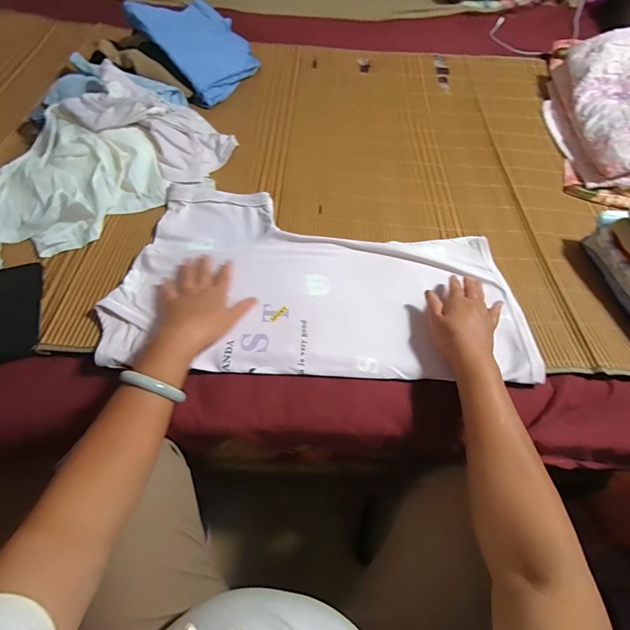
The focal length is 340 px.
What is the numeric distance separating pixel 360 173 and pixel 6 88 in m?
0.840

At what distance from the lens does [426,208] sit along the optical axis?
67.7 centimetres

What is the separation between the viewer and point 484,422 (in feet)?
1.251

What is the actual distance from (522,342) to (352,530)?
54.6 cm

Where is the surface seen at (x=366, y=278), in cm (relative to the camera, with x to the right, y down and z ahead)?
(8.7, -6.3, 56.3)

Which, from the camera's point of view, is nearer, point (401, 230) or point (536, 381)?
point (536, 381)

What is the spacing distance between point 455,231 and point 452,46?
0.834 m

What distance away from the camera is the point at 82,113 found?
1.929ft

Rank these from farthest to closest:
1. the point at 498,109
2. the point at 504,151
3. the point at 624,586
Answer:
the point at 498,109
the point at 504,151
the point at 624,586

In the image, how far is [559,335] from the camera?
519 mm

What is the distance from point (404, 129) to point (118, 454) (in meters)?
0.868

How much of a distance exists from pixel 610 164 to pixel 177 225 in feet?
2.871

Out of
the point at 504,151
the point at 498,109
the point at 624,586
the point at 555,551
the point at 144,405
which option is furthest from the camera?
the point at 498,109

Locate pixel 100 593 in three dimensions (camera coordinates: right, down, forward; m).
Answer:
(-0.213, 0.276, 0.350)

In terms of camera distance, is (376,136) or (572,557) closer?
(572,557)

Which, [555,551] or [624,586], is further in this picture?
[624,586]

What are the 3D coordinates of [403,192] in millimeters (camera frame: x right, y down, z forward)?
(187, -257, 696)

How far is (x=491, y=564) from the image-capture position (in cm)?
32.2

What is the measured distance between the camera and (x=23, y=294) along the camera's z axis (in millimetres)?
499

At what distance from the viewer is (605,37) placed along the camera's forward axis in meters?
0.785

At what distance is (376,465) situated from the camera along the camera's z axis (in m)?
0.562

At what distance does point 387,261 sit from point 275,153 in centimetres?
36.2

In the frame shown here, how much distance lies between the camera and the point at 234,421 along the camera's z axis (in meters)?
0.451
